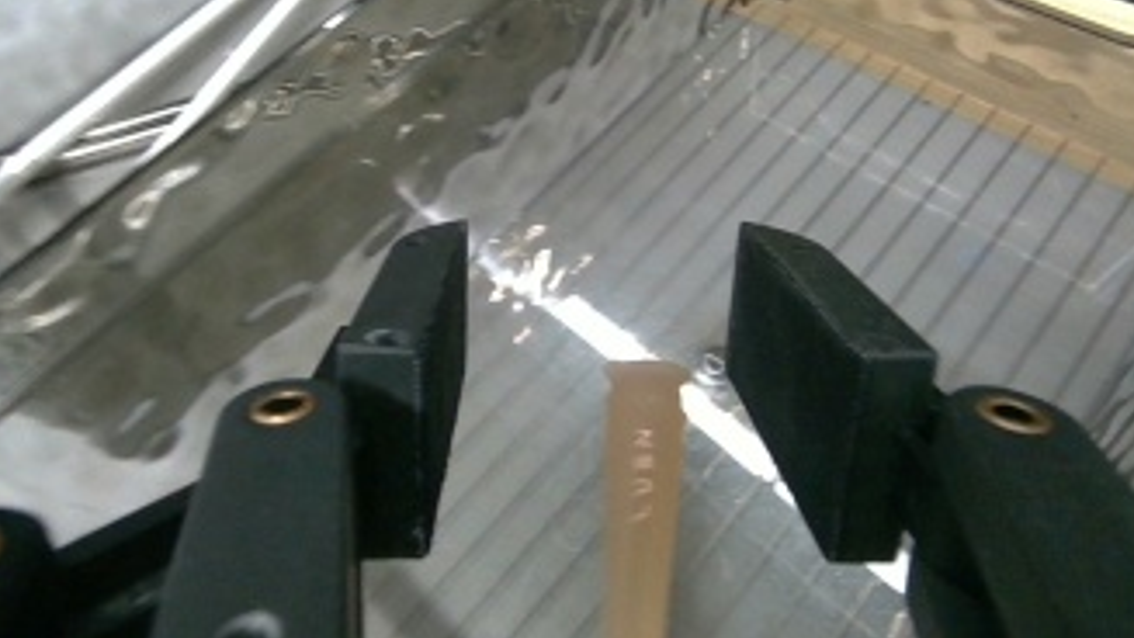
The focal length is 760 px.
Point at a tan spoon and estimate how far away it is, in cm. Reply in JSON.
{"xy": [646, 417], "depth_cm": 18.9}
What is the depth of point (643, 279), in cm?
21.3
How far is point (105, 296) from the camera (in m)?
0.170
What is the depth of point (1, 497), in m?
0.137
